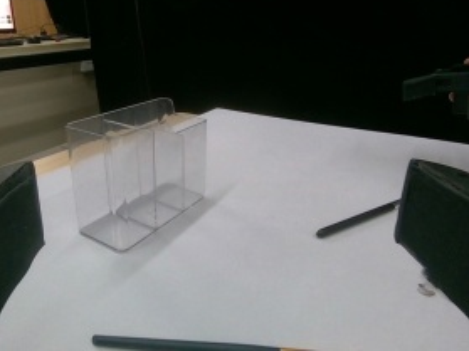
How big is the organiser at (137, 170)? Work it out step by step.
Real size ≈ 12.8 cm
Opposite edges: (135, 105), (145, 237)
Size in pixels = √((145 − 135)² + (237 − 105)²) = 132 px
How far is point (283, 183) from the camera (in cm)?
42.2
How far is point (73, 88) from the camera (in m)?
1.844
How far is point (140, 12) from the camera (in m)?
1.488
